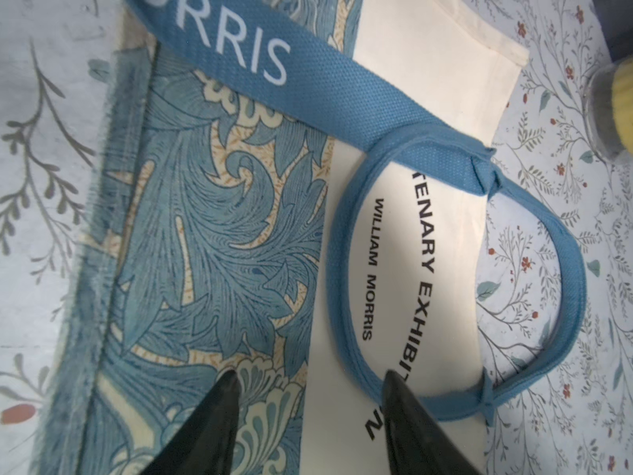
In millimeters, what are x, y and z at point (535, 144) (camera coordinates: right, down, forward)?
(223, -88, 272)

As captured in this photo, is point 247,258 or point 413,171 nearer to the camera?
point 247,258

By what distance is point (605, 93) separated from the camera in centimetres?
31.0

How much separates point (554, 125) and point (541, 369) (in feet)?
0.769

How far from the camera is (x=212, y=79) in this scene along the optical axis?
13.5cm

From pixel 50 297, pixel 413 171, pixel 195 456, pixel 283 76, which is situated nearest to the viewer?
pixel 195 456

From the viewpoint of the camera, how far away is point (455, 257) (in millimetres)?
211

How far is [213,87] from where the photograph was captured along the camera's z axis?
135mm

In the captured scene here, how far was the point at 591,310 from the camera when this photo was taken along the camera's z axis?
12.23 inches

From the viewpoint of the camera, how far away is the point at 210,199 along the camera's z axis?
0.440 feet

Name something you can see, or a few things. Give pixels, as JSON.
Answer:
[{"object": "flower band", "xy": [339, 261]}]

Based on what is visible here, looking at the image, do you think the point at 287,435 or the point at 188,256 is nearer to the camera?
the point at 188,256

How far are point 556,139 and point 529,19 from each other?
0.118m

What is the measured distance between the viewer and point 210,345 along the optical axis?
13.3 cm

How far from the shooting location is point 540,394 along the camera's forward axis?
0.264 m

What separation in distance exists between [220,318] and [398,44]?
20.3cm

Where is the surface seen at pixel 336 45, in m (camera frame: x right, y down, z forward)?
(0.013, -0.113, 0.167)

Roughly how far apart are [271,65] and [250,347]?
14.1cm
